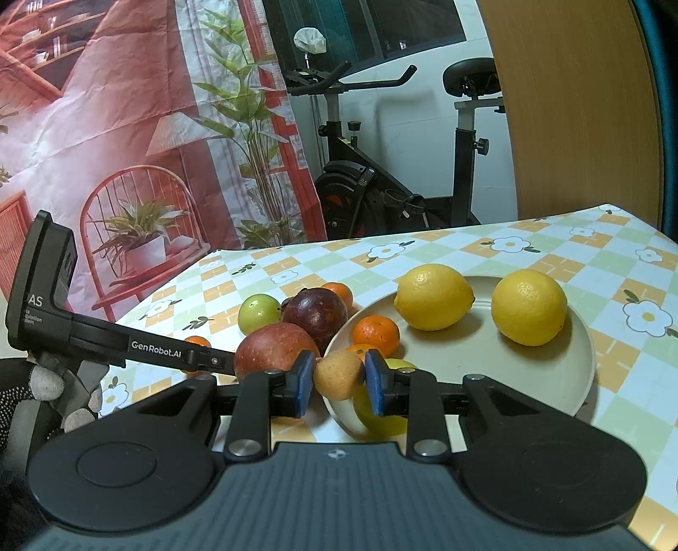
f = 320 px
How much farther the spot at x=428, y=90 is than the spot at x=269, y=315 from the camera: 795 mm.
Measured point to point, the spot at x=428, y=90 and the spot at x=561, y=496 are 1393 mm apart.
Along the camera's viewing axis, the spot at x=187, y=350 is 181 mm out.
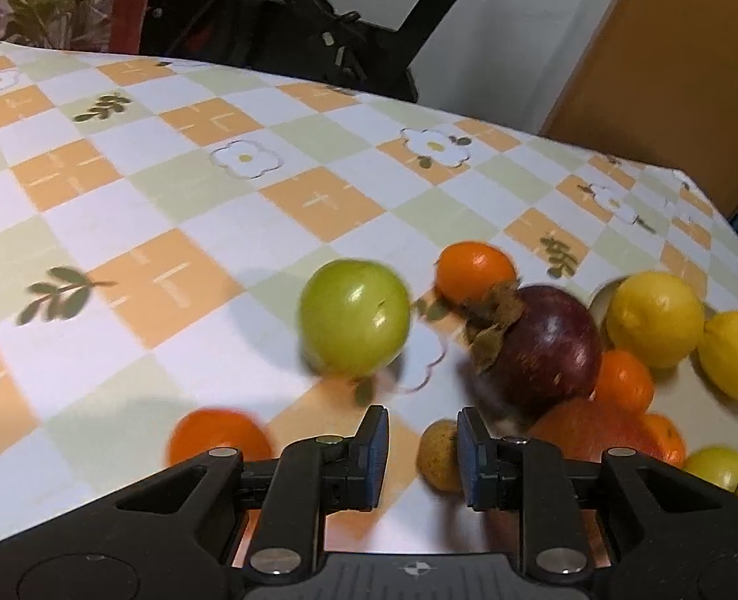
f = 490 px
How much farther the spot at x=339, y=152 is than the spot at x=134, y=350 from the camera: 140 mm.
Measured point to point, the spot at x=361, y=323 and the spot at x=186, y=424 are 73 mm apart.
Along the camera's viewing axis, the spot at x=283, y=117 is 335 mm out.
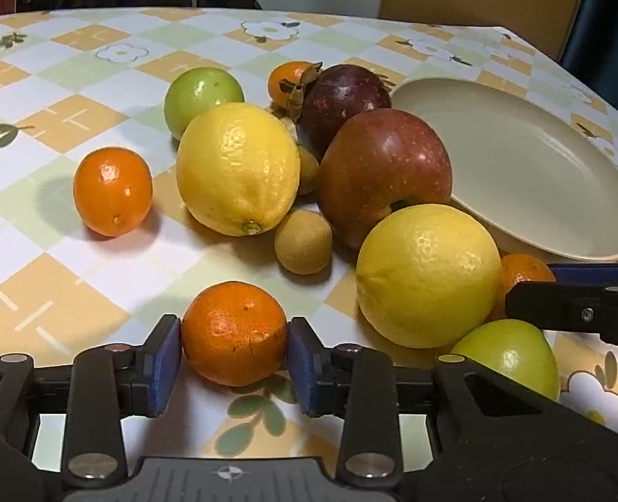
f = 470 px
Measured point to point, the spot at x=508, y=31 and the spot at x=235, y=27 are 473 mm apart.
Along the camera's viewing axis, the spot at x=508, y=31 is 648 mm out.
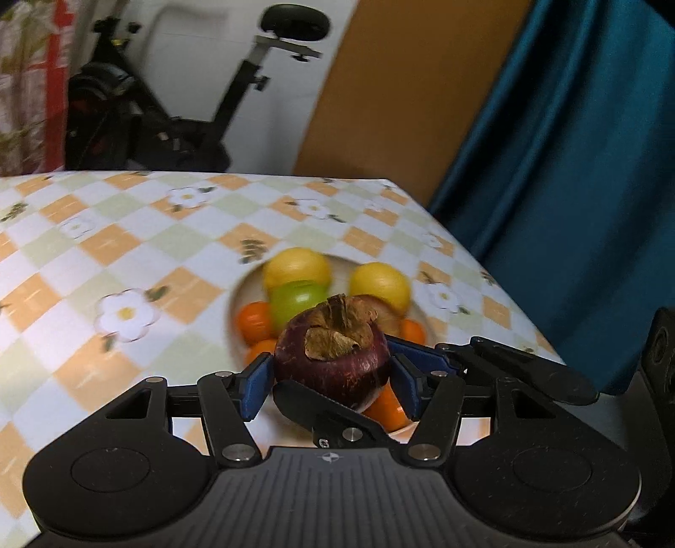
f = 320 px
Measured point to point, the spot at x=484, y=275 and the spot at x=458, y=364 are 395 mm apart.
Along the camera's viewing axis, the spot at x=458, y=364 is 154 mm out.
